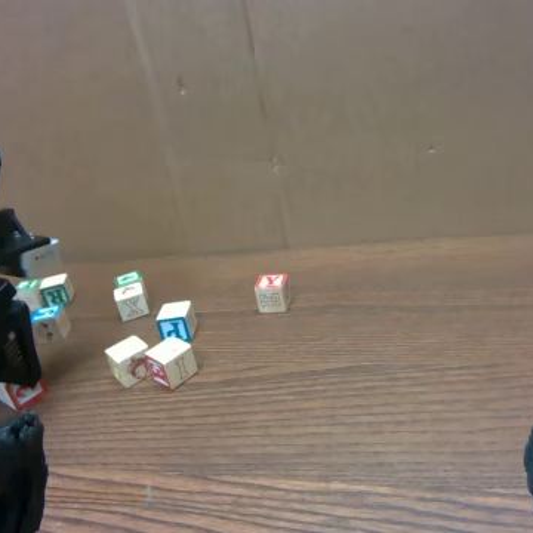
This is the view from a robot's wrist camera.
Left or right of the gripper: the small white letter cube near (x=126, y=354)?

Left.

What is the forward (approach-axis) distance from the jaw tips to the small white letter cube near (x=126, y=354) (centimetres)? Roughly is fine.

28 cm.

